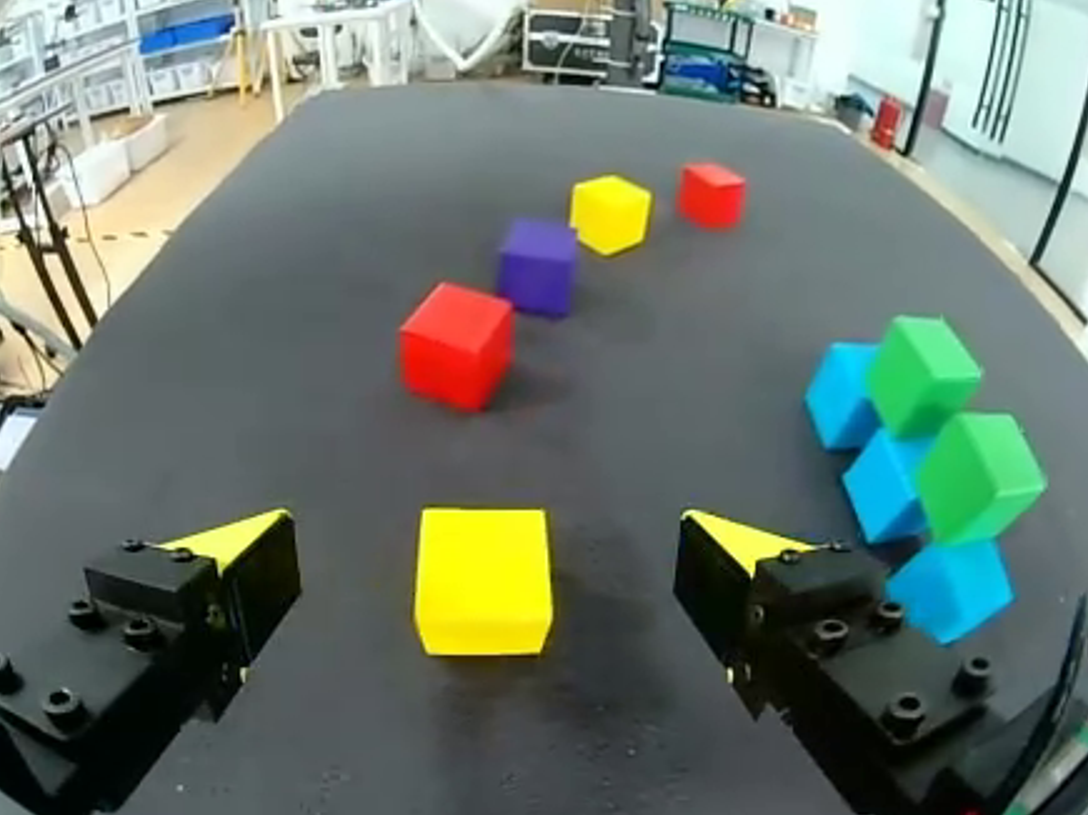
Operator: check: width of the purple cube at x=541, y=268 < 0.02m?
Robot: No.
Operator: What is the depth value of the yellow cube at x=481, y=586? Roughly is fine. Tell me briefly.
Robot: I'd say 0.11m.
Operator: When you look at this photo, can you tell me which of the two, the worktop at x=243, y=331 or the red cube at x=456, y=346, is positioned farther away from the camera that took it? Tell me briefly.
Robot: That's the worktop.
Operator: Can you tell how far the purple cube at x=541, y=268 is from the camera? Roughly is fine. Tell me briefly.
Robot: It's about 0.22m away.
